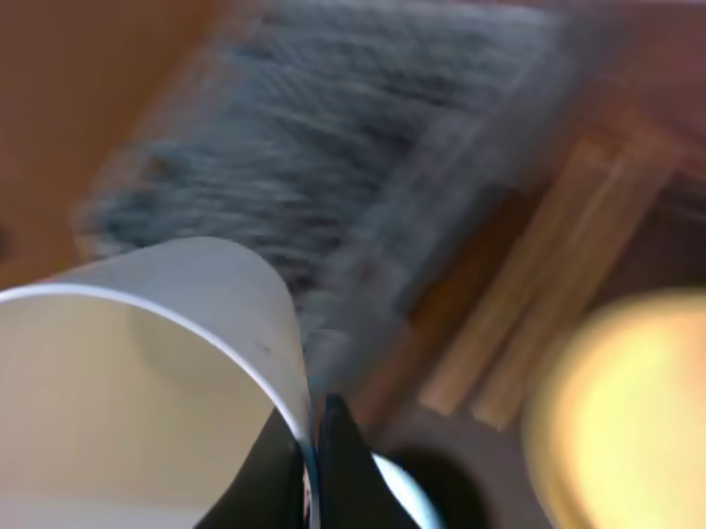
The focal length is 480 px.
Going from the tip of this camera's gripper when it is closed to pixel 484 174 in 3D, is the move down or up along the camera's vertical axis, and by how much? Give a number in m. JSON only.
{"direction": "up", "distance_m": 0.110}

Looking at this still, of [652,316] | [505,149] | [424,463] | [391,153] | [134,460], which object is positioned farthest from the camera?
[391,153]

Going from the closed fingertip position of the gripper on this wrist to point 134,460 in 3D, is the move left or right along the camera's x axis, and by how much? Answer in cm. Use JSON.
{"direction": "left", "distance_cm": 5.3}

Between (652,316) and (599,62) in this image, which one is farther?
(599,62)

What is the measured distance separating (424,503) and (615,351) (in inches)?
6.61

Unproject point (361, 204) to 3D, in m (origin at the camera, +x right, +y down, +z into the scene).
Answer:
(0.008, -0.065, 0.527)

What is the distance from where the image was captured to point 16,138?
68.1cm

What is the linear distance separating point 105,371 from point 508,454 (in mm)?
297

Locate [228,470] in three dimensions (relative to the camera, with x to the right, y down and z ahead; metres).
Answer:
(-0.037, 0.062, 0.139)

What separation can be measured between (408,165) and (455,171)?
0.085 metres

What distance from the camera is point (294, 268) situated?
1.765 feet

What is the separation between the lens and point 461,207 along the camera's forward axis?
41.3 centimetres

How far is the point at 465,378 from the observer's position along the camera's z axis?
389 mm

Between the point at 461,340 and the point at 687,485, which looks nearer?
the point at 687,485

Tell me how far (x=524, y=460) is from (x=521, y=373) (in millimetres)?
61

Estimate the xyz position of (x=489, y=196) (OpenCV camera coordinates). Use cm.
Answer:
(11.1, -5.7, 40.9)

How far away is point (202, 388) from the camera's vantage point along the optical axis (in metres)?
0.157

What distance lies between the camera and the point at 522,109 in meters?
0.419

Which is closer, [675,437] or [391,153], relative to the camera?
[675,437]

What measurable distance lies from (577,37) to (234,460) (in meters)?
0.415

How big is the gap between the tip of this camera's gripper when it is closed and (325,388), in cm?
30.0

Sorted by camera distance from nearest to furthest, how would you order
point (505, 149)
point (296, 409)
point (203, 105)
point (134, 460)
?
point (296, 409)
point (134, 460)
point (505, 149)
point (203, 105)

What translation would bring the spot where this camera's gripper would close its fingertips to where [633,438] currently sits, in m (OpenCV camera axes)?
(0.183, 0.074, 0.219)

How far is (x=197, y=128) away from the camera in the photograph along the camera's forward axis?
73.3 cm

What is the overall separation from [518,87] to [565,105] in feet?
0.219

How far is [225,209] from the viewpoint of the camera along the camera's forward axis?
2.135 feet

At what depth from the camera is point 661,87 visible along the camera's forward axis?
1.395ft
